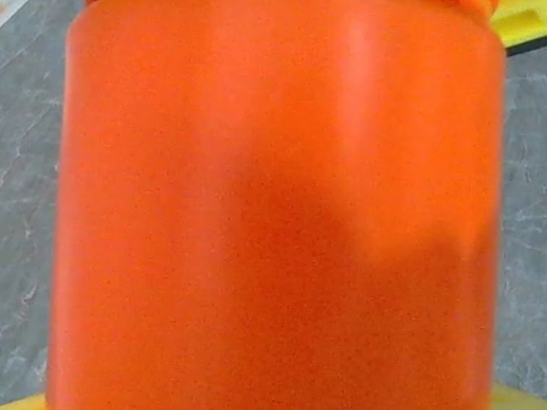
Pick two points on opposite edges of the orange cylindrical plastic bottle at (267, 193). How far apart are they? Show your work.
True size ≈ 4.7 cm
Edge pixels: (61, 185), (496, 203)
Size in the image = √((496 - 61)² + (203 - 185)²) = 435 px
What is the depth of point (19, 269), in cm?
35.5
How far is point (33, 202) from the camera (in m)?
0.381
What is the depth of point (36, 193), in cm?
38.5
